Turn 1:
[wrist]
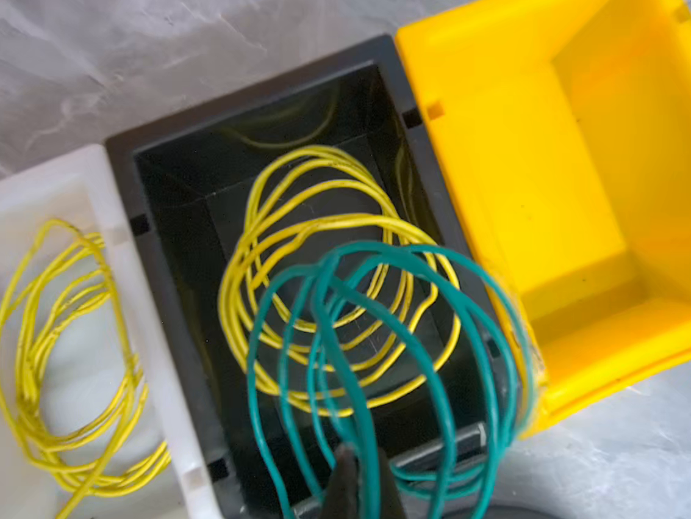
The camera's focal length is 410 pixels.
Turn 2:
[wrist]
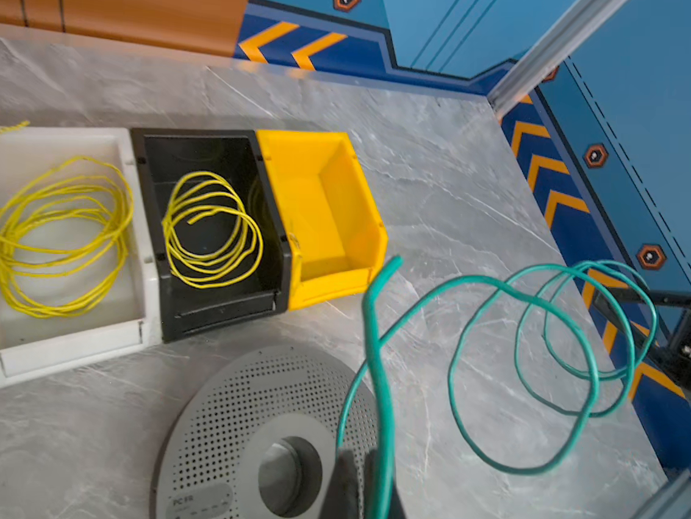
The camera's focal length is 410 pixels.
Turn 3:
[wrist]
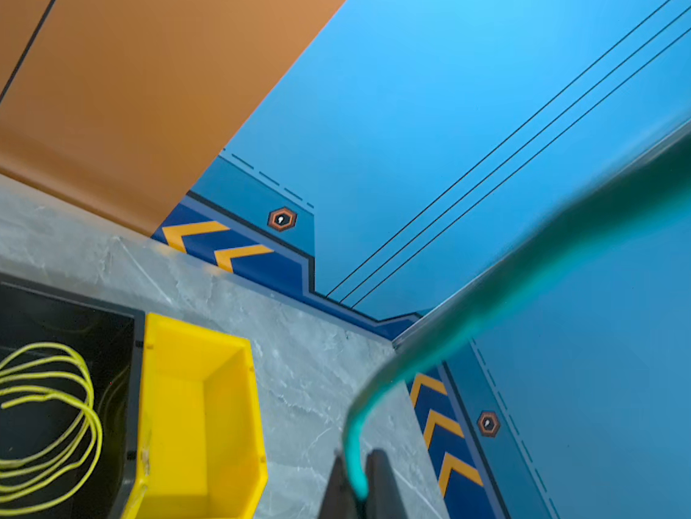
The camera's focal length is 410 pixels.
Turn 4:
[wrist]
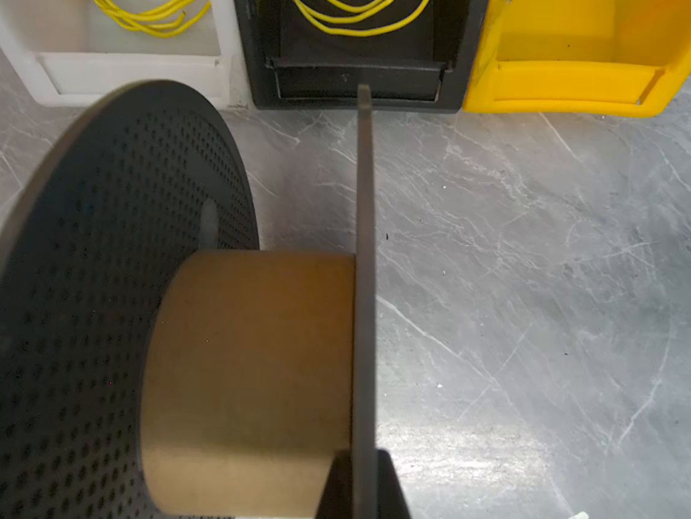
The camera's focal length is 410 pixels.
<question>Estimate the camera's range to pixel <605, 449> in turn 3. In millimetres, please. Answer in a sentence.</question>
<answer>The range from the camera to pixel <605, 449> in turn 3 is 647 millimetres.</answer>
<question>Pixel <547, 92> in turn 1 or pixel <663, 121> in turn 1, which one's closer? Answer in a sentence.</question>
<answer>From the camera's viewpoint, the closer of pixel <663, 121> in turn 1 and pixel <547, 92> in turn 1 is pixel <663, 121> in turn 1.</answer>
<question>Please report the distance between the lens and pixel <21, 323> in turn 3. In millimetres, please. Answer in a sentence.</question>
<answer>Looking through the camera, pixel <21, 323> in turn 3 is about 351 millimetres away.</answer>
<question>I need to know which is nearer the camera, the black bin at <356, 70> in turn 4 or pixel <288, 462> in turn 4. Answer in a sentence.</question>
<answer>Between the black bin at <356, 70> in turn 4 and pixel <288, 462> in turn 4, the one more in the foreground is pixel <288, 462> in turn 4.</answer>
